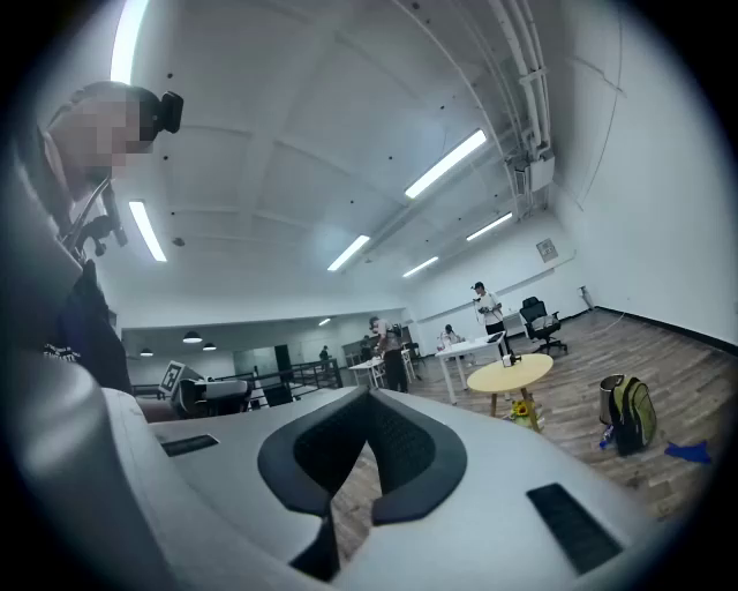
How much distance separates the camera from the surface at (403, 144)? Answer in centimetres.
~237.0 centimetres
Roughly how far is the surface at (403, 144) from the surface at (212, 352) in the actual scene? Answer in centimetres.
~1061.4 centimetres
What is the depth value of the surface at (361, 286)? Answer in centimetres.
~626.4 centimetres
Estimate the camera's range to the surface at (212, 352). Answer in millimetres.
~6598 millimetres
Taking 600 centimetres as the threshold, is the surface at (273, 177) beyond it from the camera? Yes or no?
no
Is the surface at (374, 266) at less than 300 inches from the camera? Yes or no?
yes
